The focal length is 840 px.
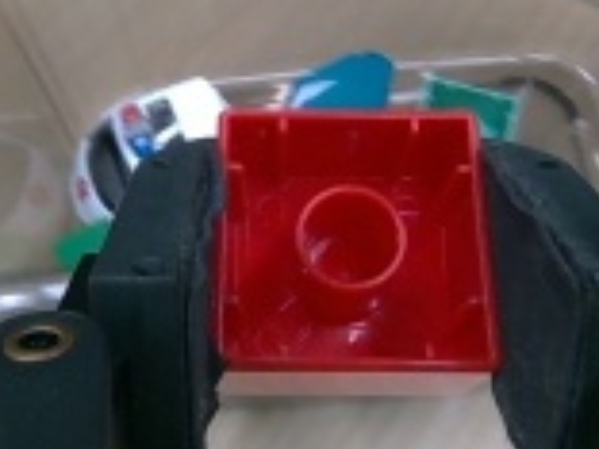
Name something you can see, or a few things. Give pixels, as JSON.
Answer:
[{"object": "glossy red plastic brick", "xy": [351, 259]}]

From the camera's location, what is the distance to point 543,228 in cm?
8.4

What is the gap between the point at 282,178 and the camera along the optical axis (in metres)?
0.117

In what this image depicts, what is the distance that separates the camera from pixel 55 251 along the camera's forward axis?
0.860ft

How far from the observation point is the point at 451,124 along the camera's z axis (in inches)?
4.31

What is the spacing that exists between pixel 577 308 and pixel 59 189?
239mm

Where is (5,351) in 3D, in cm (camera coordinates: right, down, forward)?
(-2.5, 1.1, 7.0)

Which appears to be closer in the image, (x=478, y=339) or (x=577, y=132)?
(x=478, y=339)

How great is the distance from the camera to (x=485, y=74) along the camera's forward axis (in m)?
0.323

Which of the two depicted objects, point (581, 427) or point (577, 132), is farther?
point (577, 132)

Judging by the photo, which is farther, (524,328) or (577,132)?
(577,132)

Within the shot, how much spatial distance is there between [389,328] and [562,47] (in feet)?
0.850

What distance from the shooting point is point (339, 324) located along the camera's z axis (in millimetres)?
102

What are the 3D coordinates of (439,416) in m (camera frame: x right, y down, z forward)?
(0.043, 0.059, 0.265)

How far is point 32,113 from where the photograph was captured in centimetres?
26.8

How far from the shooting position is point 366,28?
1.104 feet

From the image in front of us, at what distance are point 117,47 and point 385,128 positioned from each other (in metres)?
0.213

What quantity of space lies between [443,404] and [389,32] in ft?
0.496
